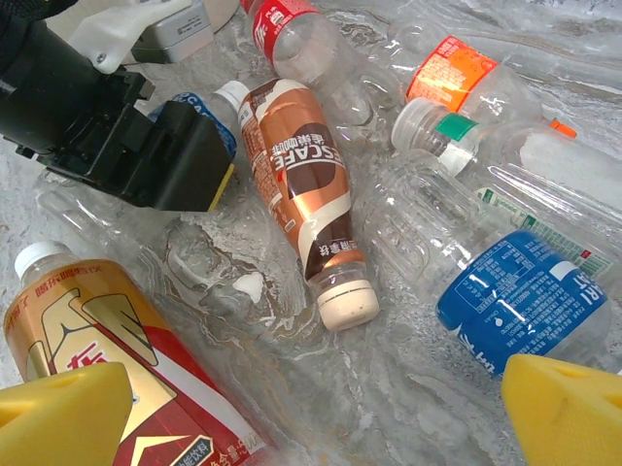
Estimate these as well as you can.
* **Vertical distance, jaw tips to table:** 12.0cm.
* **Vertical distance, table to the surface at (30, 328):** 6.3cm.
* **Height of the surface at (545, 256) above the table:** 6.2cm.
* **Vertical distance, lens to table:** 21.8cm.
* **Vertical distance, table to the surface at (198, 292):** 0.0cm.
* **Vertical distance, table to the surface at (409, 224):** 5.3cm.
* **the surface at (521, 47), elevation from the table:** 0.0cm.
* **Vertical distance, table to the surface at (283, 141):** 5.9cm.
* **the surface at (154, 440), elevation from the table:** 6.5cm.
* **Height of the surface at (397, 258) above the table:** 3.6cm.
